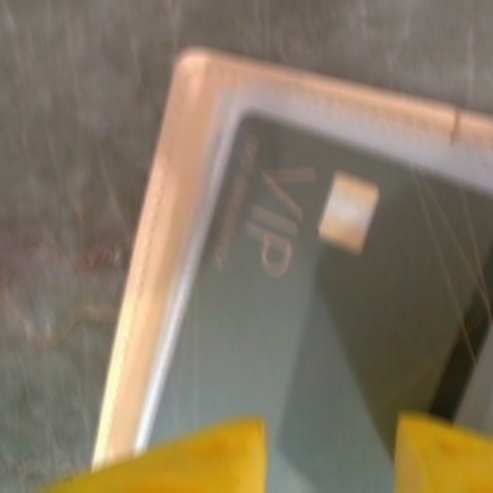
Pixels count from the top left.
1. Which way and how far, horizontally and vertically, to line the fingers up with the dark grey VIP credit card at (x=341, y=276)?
Approximately 0.1 centimeters right and 2.1 centimeters up.
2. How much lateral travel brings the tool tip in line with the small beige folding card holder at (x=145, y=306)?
That's 4.2 centimeters left.
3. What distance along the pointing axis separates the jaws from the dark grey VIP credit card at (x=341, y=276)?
Looks like 1.8 centimeters.
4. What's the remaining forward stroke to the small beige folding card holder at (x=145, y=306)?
4.1 centimeters along the approach axis.
